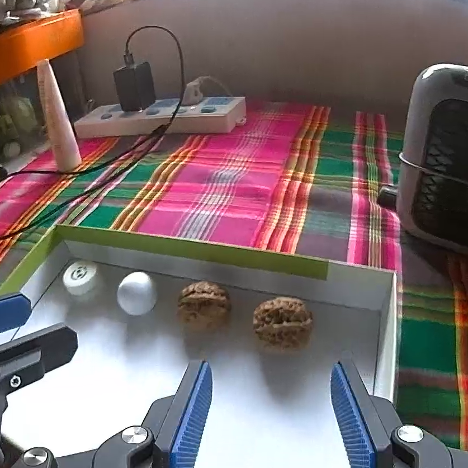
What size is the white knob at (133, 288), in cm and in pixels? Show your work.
Physical size ~ 2.7 cm
Opposite edges: (129, 273), (142, 316)
Apparent size = sqrt((142 - 129)**2 + (316 - 273)**2) = 45 px
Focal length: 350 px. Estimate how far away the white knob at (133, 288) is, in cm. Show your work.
Distance = focal length * physical size / apparent size = 350 * 2.7 / 45 = 21.0 cm
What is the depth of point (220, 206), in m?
0.280
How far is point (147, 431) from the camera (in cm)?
7.8
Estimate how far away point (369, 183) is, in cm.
30.0
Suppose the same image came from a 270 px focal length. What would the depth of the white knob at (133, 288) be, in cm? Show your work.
Distance = focal length * physical size / apparent size = 270 * 2.7 / 45 = 16.2 cm
